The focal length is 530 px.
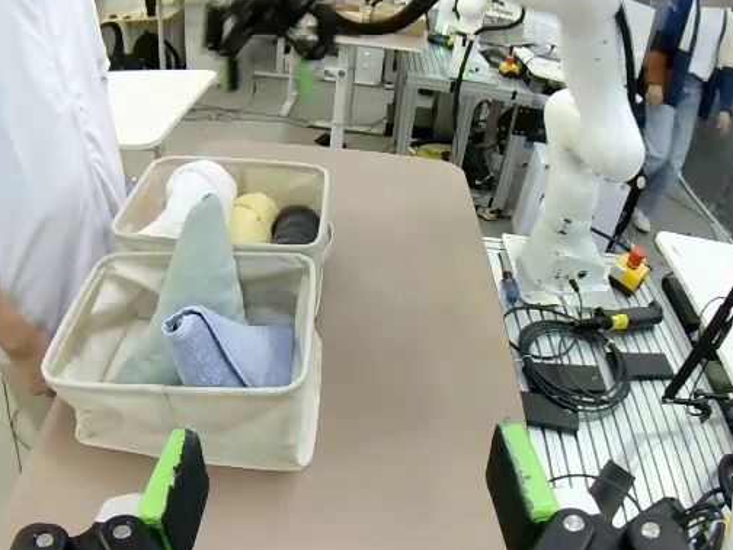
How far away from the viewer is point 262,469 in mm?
535

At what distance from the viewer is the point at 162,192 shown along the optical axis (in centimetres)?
79.9

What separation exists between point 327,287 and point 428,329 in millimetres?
164

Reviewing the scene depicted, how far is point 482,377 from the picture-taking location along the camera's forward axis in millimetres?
688

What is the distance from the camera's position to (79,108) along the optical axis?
66.5cm

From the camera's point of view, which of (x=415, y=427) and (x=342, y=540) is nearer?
(x=342, y=540)

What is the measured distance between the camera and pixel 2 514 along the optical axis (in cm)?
116.9

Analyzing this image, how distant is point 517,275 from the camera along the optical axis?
1.095m

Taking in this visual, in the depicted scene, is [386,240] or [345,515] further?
[386,240]

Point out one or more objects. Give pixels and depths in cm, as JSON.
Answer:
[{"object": "table", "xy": [409, 380], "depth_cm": 67.1}]

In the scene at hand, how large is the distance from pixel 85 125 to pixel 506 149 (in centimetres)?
221.1

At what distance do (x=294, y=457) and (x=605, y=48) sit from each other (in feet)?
2.449

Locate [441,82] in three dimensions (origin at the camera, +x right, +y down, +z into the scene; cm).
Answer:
(32.3, -81.5, 212.5)

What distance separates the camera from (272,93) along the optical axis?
12.560ft

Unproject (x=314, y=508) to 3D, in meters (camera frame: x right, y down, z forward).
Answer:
(-0.052, 0.245, 0.516)

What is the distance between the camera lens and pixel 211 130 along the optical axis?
3274mm

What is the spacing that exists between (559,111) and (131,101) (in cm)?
112.1

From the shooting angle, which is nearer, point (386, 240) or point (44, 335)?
point (44, 335)
